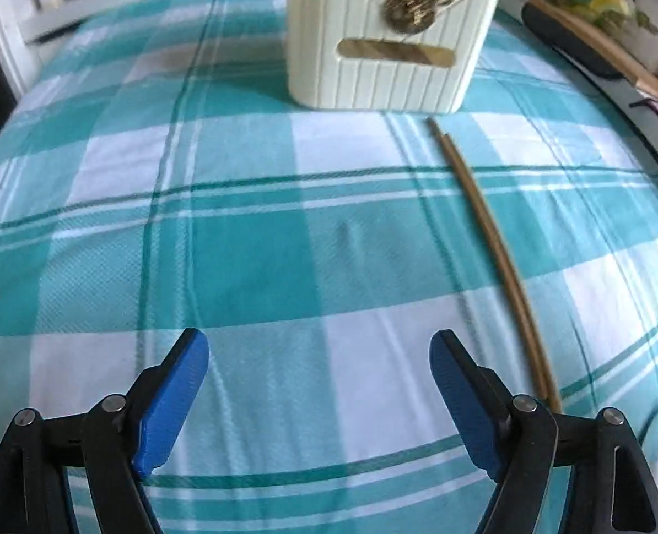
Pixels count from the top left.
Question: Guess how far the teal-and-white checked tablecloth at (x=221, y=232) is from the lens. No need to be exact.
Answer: Depth: 19 centimetres.

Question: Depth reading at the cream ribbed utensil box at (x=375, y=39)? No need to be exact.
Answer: Around 21 centimetres.

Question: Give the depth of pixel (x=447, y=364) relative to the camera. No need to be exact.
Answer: Roughly 10 centimetres from the viewpoint.

